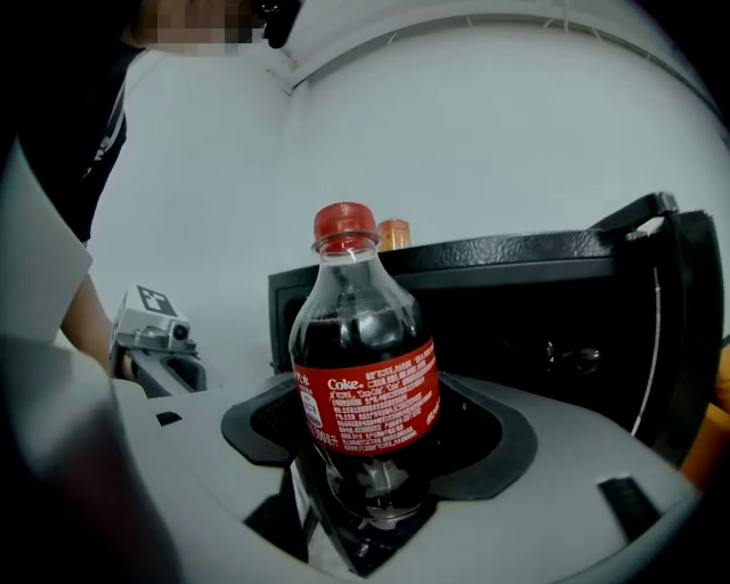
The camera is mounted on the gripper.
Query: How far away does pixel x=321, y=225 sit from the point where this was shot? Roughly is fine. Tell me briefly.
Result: 8 cm, roughly.
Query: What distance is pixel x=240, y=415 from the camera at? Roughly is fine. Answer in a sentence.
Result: I'd estimate 4 cm.
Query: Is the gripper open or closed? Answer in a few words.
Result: Partly open, around a bottle
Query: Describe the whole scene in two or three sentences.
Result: A bottle of dark soda with a red cap and red label stands upright between the dark pads of a gripper. Behind it is a black box-like appliance with its door open and a small orange can on top, against a pale wall. On the left, a person in dark clothing is partly visible near another grey device with a black and white square marker on it.
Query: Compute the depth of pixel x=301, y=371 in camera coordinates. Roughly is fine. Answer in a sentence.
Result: That's 6 cm.
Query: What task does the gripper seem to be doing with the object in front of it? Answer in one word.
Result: Grasping
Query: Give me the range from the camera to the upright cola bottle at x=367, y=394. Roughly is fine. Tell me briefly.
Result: Approximately 5 cm.
